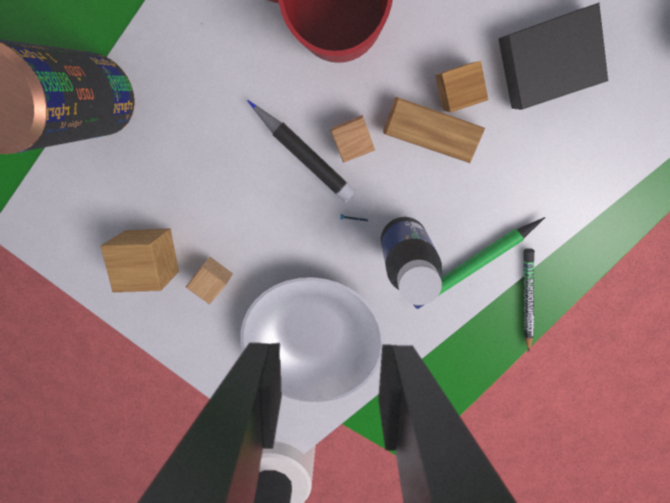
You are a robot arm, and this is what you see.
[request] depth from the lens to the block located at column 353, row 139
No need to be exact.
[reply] The camera is separated from the block located at column 353, row 139 by 35 centimetres.
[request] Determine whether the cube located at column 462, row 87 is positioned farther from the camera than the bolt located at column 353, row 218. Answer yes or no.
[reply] no
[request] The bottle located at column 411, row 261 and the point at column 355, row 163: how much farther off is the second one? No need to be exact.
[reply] Along the optical axis, the point at column 355, row 163 is offset behind the bottle located at column 411, row 261 by 7 centimetres.
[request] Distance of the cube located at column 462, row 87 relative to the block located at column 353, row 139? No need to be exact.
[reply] The 3D distance between the block located at column 353, row 139 and the cube located at column 462, row 87 comes to 9 centimetres.
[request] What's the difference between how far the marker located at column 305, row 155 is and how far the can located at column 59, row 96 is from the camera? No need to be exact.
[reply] The difference in camera distance, the marker located at column 305, row 155 minus the can located at column 59, row 96, is 10 centimetres.
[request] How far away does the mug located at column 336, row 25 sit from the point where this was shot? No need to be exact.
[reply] From the viewpoint of this photo, the mug located at column 336, row 25 is 34 centimetres away.
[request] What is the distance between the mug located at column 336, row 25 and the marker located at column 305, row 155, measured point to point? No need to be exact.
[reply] The 3D distance between the mug located at column 336, row 25 and the marker located at column 305, row 155 comes to 10 centimetres.
